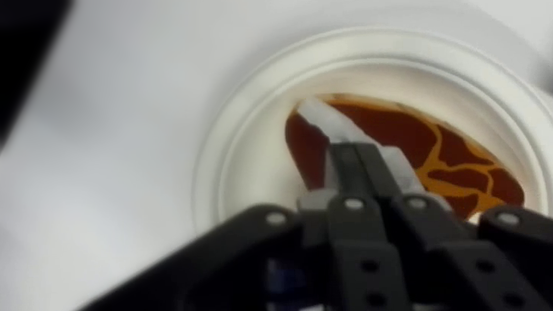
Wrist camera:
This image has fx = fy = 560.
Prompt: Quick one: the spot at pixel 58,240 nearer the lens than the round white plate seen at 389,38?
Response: no

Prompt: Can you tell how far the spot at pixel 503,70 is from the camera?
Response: about 22.2 centimeters

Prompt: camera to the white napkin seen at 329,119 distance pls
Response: about 21.7 centimeters

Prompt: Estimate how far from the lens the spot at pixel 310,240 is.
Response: about 12.5 centimeters

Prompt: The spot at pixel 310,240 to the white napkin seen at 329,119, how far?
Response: about 9.9 centimeters

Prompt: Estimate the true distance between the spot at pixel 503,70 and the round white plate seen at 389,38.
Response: about 4.6 centimeters

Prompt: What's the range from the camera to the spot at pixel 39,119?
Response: about 25.3 centimeters

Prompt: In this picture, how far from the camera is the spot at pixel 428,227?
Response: about 12.1 centimeters

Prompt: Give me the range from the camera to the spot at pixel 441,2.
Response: about 21.7 centimeters

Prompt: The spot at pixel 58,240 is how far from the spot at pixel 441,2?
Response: about 20.6 centimeters

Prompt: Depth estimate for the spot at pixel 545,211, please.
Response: about 23.6 centimeters

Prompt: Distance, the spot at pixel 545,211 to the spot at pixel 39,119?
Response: about 22.4 centimeters

